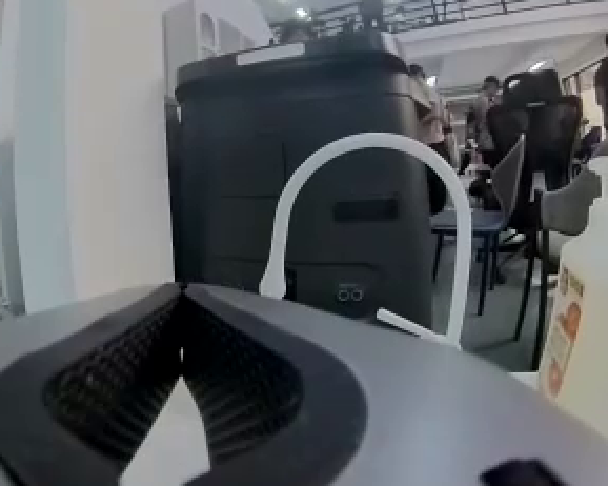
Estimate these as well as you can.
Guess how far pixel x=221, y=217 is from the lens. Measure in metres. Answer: 0.665
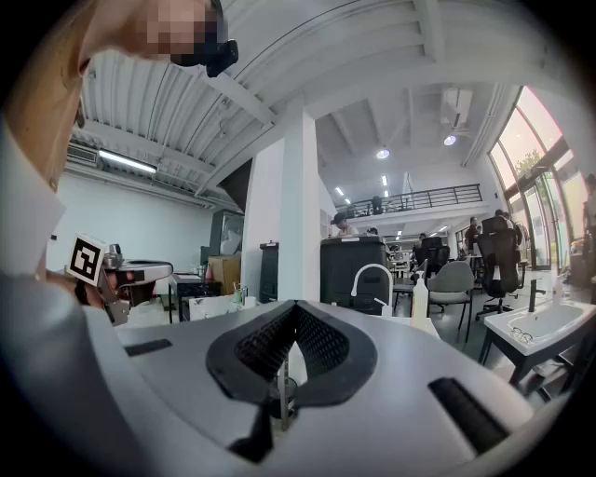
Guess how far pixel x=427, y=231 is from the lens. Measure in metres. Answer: 4.354
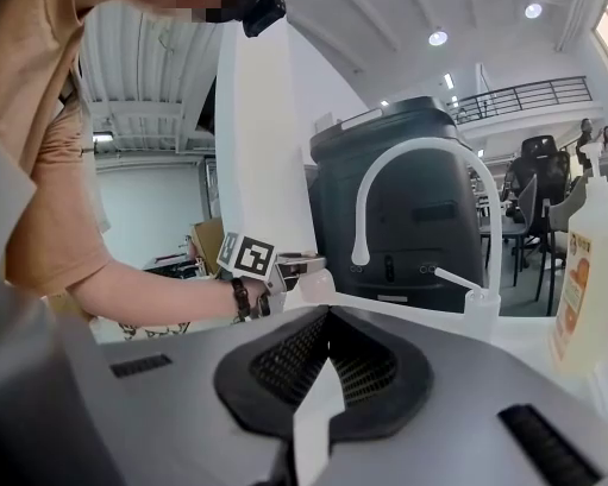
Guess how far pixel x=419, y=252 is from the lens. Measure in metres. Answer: 0.457
